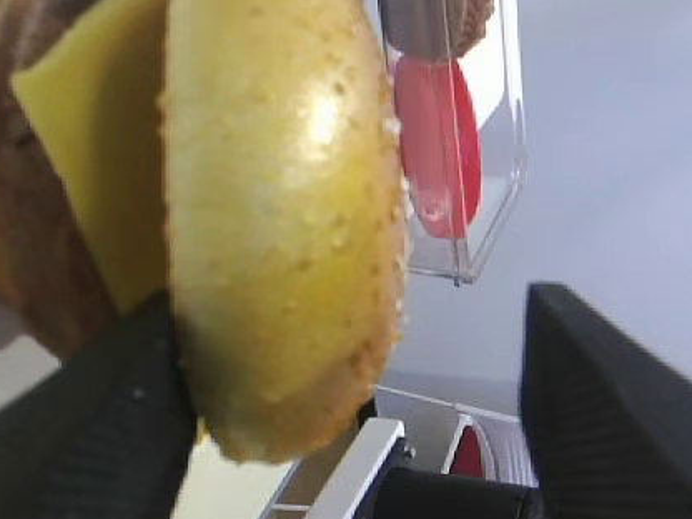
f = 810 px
Tell me which of pixel <583, 353> and pixel <674, 276> sits nearer to the lens. Answer: pixel <583, 353>
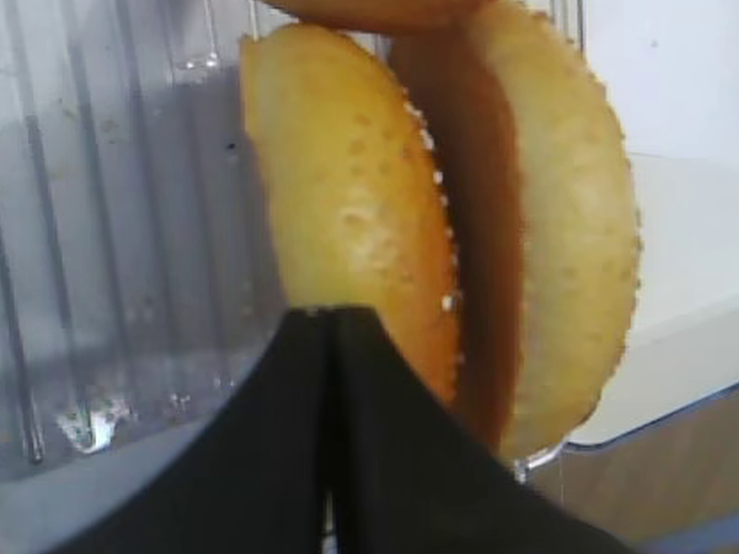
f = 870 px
Tell me which of pixel <334, 258> and pixel <492, 391> sits nearer to the lens. Answer: pixel <334, 258>
